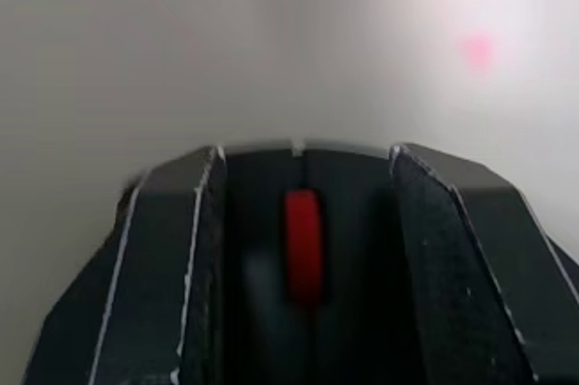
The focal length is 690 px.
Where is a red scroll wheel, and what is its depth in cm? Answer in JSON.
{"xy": [299, 236], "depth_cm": 9.4}
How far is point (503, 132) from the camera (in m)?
0.124
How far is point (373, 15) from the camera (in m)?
0.132
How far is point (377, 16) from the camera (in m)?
0.131
